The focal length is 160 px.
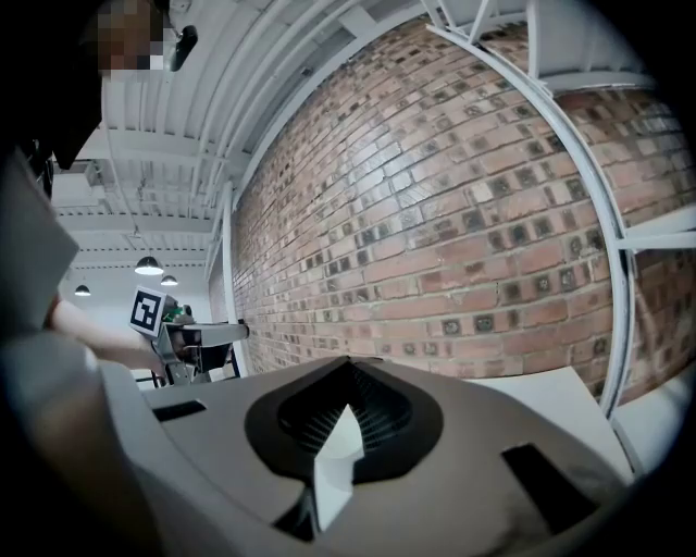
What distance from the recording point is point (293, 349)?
889mm

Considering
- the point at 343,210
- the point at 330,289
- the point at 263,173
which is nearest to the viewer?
the point at 343,210

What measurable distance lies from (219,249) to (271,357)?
112.75 inches

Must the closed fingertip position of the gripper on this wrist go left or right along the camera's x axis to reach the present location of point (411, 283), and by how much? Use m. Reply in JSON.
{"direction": "right", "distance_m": 0.181}

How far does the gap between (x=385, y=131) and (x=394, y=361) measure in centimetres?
78.1

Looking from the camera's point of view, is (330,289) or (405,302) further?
(330,289)

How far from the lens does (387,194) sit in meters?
0.475

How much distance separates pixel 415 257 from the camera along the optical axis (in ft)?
1.412

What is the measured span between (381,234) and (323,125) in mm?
705

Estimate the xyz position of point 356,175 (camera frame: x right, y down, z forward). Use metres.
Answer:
(0.025, -0.372, 0.552)

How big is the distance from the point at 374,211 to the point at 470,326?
43.3 cm

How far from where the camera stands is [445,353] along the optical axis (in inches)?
14.92

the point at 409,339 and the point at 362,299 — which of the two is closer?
the point at 409,339

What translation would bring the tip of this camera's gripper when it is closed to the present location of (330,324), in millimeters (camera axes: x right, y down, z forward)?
(-73, 149, 559)

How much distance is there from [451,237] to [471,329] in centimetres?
23.2

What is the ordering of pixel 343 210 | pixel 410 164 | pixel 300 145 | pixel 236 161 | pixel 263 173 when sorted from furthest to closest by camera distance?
pixel 236 161 > pixel 263 173 > pixel 300 145 > pixel 343 210 > pixel 410 164

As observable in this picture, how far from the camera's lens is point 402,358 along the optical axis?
1.507 feet

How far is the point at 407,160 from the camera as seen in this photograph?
16.68 inches

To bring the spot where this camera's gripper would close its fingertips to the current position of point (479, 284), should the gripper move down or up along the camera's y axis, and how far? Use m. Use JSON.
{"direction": "up", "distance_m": 0.033}

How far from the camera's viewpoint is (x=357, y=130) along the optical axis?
0.534m

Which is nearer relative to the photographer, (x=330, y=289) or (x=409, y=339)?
(x=409, y=339)

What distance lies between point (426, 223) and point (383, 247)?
14.7 centimetres

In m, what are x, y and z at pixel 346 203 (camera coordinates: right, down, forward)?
(-0.011, -0.272, 0.587)

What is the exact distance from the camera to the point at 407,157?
42.2cm

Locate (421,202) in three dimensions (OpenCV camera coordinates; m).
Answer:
(0.199, -0.203, 0.411)

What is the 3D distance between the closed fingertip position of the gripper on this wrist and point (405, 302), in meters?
0.387

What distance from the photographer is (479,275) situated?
32.8 centimetres
